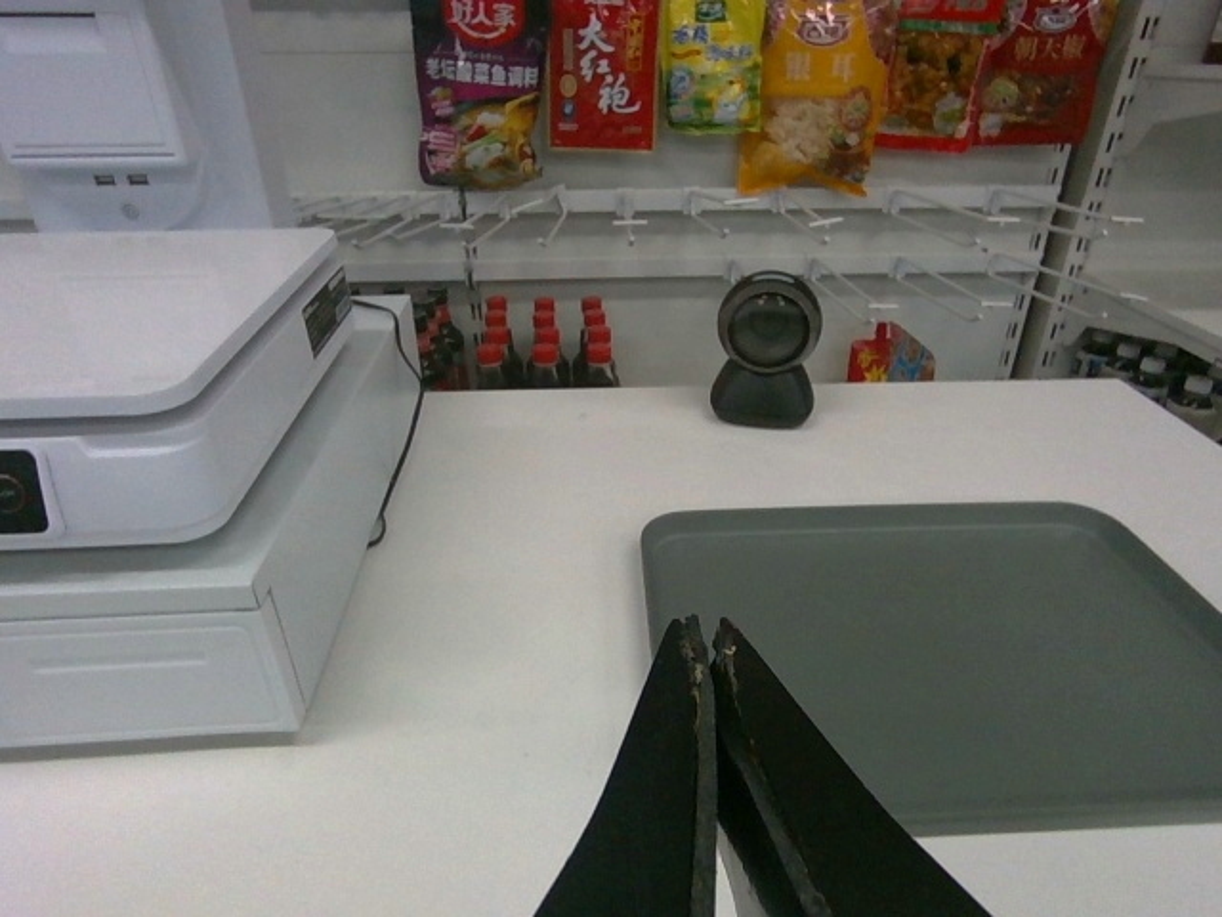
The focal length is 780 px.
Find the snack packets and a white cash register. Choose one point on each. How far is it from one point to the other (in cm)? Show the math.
Snack packets: at (606, 73), depth ≈ 98.6 cm
White cash register: at (163, 449), depth ≈ 32.0 cm
Offset across the image ≈ 52.7 cm
Depth offset = 98.6 - 32.0 = 66.6 cm
Total distance = sqrt(offset across the image^2 + depth offset^2) = sqrt(52.7^2 + 66.6^2) = 84.9 cm
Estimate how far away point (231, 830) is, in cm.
35.5
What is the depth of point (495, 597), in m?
0.498
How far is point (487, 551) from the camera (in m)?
0.539
